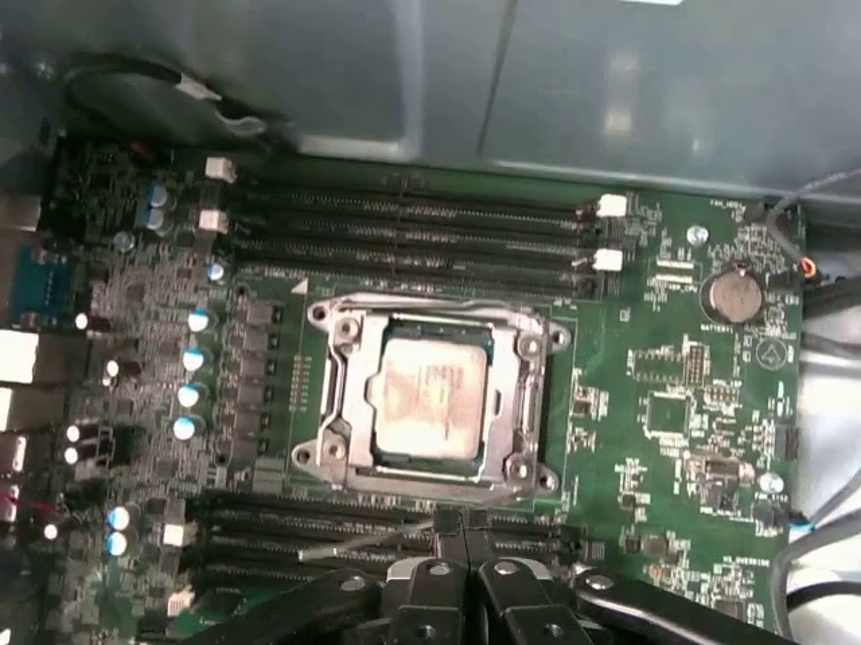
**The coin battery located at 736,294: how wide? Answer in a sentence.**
The span of the coin battery located at 736,294 from edge to edge is 2.3 cm.

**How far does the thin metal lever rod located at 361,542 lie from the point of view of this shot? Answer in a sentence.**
From the look of it, the thin metal lever rod located at 361,542 is 19.3 cm from the camera.

